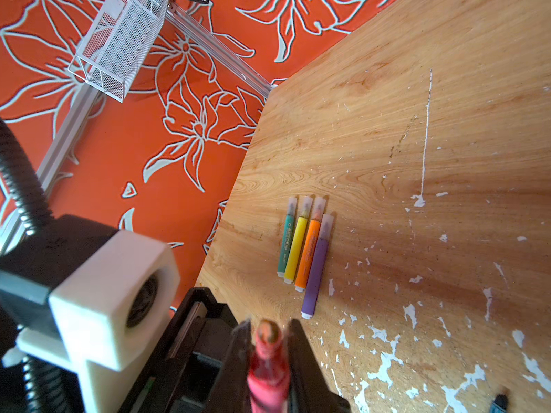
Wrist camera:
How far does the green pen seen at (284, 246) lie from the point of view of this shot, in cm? 39.0 cm
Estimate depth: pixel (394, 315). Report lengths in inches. 9.1 in
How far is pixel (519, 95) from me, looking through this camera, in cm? 21.4 cm
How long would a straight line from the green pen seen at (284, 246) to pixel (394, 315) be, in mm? 191 mm
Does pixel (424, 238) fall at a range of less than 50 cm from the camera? yes
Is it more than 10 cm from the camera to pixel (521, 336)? yes
